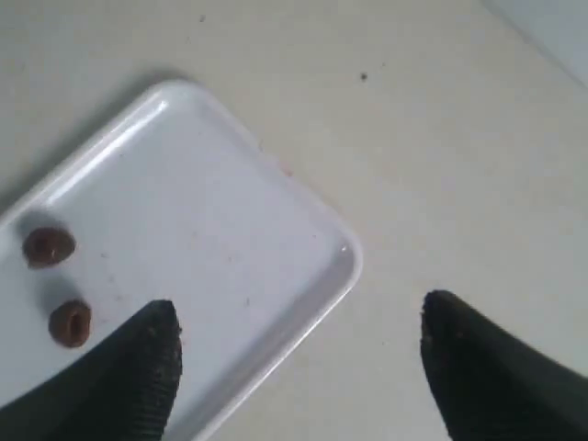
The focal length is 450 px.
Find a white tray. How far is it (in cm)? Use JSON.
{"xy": [178, 213], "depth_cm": 30.7}
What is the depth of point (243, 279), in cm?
30.7
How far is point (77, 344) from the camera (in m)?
0.28
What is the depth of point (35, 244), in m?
0.28
